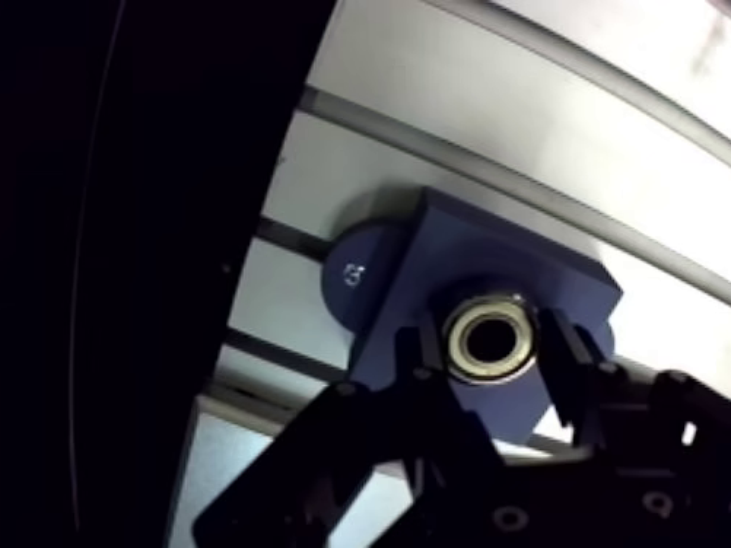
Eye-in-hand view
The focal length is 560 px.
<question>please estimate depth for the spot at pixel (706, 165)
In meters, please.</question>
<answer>0.180 meters, roughly.</answer>
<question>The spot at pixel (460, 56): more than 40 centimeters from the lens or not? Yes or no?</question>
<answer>No.</answer>
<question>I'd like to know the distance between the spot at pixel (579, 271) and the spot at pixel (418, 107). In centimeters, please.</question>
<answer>~7.7 centimeters</answer>
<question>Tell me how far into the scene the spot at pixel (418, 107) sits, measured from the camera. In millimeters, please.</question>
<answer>Roughly 181 millimeters.</answer>
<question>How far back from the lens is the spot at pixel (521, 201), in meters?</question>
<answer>Roughly 0.194 meters from the viewpoint.</answer>
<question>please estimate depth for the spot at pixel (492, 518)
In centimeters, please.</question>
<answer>Maybe 8.0 centimeters.</answer>
